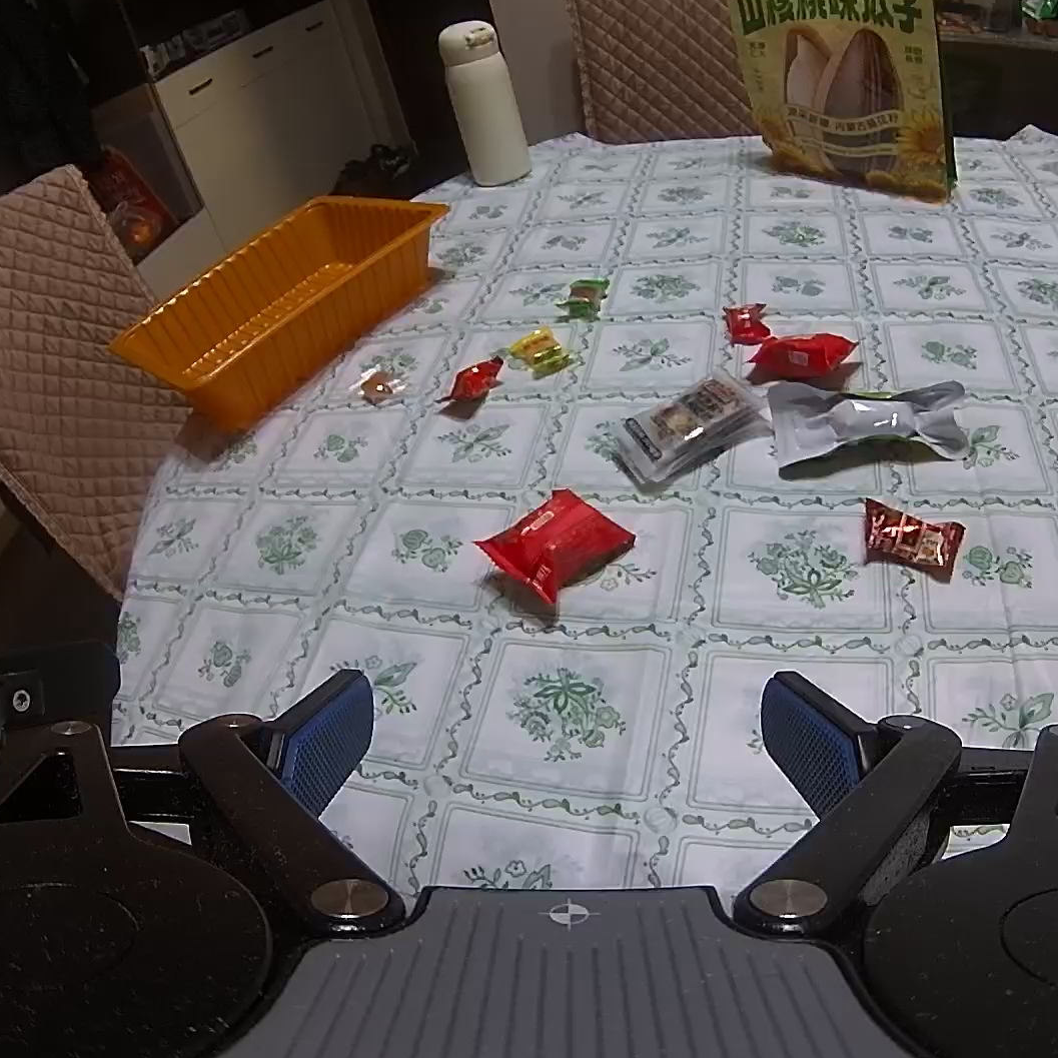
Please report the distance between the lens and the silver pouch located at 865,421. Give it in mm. 382 mm, roughly.
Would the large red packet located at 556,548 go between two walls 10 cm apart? yes
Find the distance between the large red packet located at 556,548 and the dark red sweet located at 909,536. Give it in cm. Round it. Best guess: 17 cm.
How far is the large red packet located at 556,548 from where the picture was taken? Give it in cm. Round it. 36 cm.
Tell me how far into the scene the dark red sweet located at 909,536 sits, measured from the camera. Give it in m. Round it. It's roughly 0.33 m from the lens.
